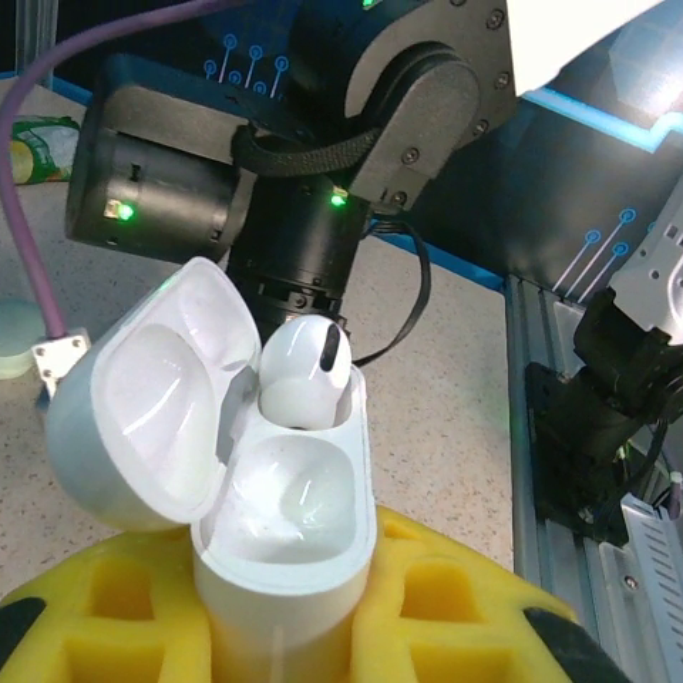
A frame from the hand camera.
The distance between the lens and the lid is seven centimetres.
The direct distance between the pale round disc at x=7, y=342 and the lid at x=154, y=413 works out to thirty-two centimetres.
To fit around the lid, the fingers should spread two centimetres.
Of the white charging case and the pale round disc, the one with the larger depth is the pale round disc.
